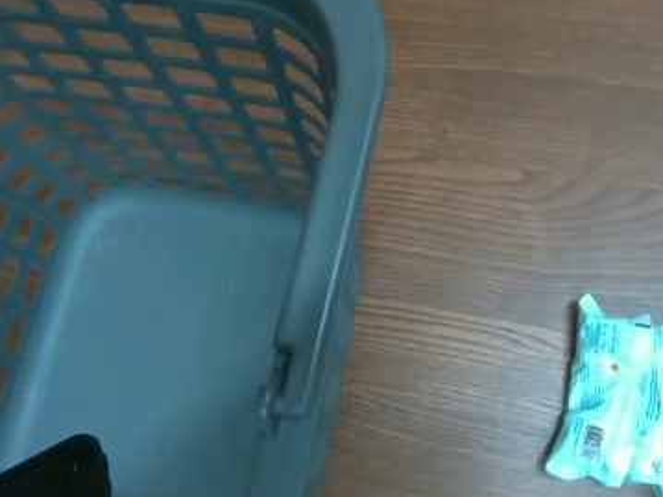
how far away is the spot at column 111, row 235 from the camera in this shot
(in inches) Just the number.
=> 19.1
distance the spot at column 388, row 108 and the spot at column 656, row 6
(in inches) Just the number.
=> 9.8
the depth at the spot at column 656, row 6? (in inches) Just the number.
=> 19.0
